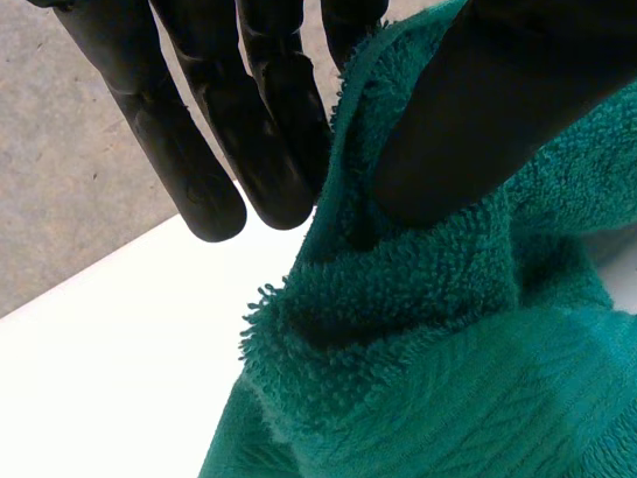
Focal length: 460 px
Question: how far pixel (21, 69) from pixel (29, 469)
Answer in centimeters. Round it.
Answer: 45 centimeters.

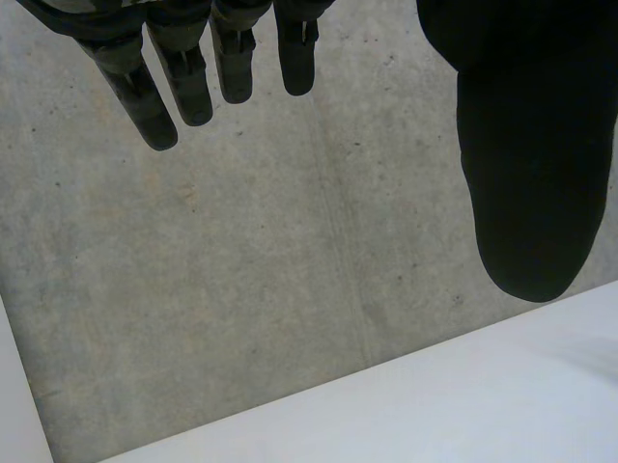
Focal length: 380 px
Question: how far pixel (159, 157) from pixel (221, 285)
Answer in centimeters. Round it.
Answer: 25 centimeters.

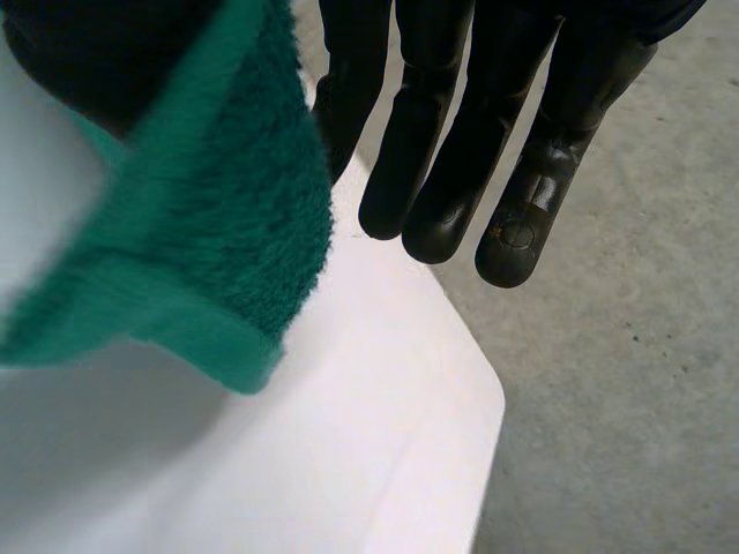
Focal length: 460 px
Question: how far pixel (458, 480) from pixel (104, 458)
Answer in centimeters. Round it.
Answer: 38 centimeters.

